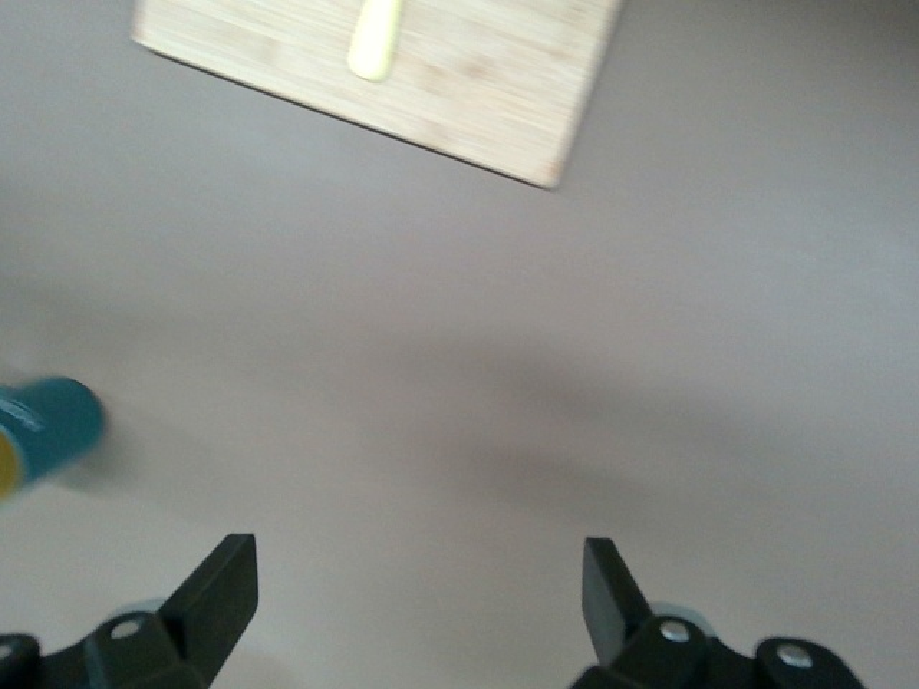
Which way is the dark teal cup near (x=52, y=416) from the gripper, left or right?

left

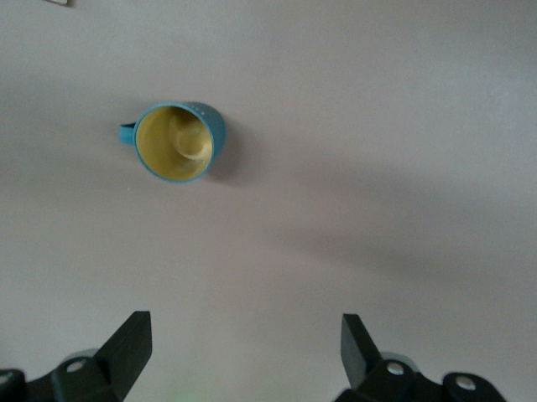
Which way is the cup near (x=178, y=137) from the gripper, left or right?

left

